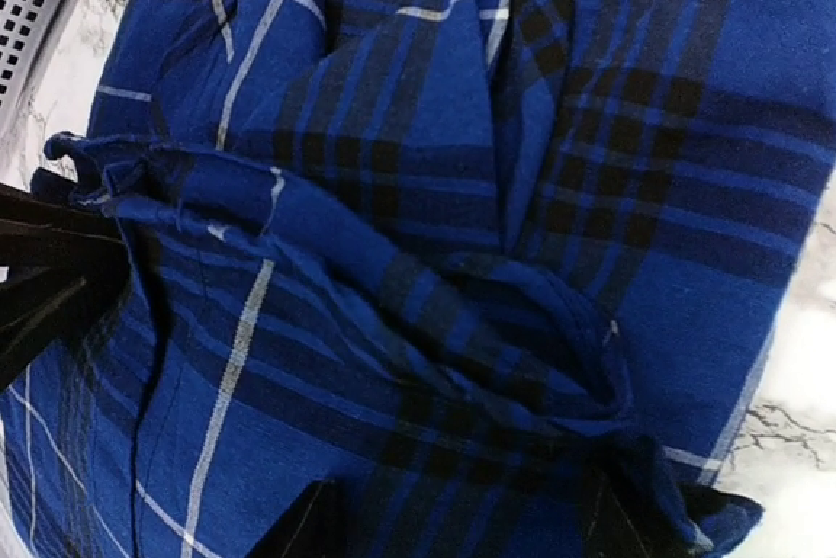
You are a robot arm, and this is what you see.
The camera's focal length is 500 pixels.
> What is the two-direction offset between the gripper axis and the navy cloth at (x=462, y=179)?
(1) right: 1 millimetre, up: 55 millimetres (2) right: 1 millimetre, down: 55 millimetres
1
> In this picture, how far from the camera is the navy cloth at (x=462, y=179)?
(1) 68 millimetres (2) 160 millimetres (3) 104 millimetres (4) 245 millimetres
3
